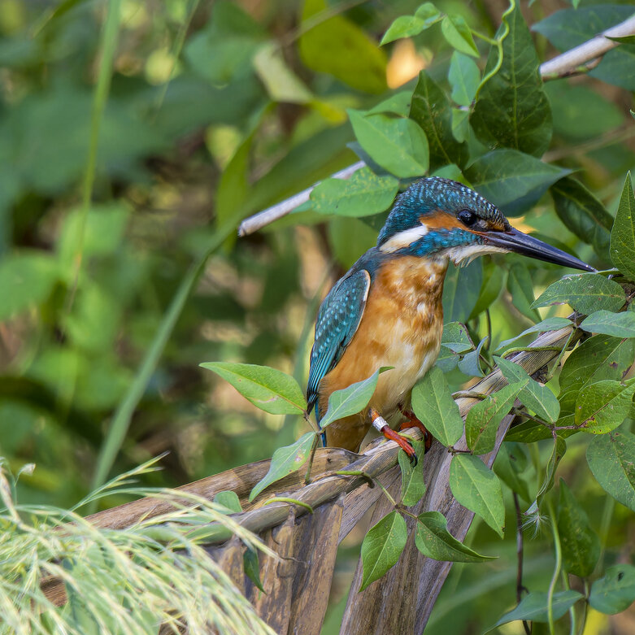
Tell me the distance from the camera to the kingfisher seen at (404, 302). In centimetres, please. Round it.
Answer:
40
